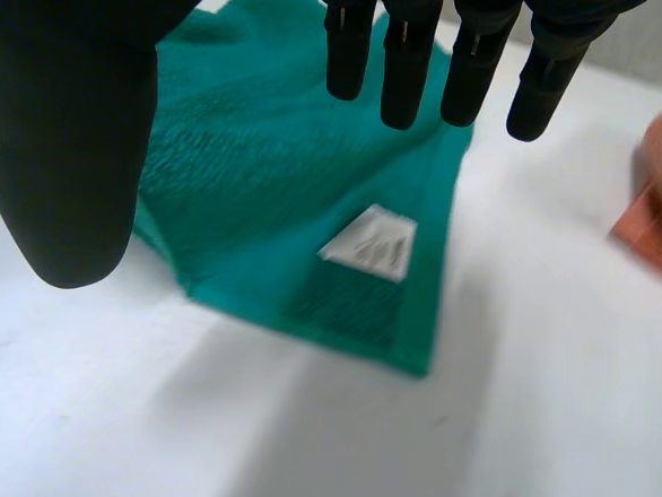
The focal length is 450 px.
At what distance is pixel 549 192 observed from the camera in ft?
1.018

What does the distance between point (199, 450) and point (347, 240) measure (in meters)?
0.128

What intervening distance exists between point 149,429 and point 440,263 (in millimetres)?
158

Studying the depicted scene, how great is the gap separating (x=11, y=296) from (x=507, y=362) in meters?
0.214

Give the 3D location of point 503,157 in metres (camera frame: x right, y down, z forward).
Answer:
(0.131, -0.069, 0.338)

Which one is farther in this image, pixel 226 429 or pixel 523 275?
pixel 523 275

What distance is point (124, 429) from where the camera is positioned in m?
0.151

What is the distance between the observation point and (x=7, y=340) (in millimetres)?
169

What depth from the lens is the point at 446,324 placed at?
0.682 feet

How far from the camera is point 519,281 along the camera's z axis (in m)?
0.238

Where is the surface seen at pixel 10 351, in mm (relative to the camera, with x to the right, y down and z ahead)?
(-120, 39, 166)

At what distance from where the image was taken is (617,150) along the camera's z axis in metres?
0.380

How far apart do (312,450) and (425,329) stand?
3.04 inches

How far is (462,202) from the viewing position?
28.4 cm

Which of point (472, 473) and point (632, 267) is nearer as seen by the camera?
point (472, 473)

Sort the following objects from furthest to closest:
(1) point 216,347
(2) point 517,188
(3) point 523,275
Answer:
(2) point 517,188 > (3) point 523,275 > (1) point 216,347

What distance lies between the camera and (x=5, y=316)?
0.578ft

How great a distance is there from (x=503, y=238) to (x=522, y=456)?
13.2 cm

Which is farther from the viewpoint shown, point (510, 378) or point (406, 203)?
point (406, 203)

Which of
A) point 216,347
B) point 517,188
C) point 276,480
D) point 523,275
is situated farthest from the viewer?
point 517,188

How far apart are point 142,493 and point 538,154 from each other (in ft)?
1.126

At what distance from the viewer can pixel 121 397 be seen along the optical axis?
15.9 cm

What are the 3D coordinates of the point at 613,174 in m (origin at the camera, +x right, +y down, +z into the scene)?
(0.222, -0.058, 0.346)
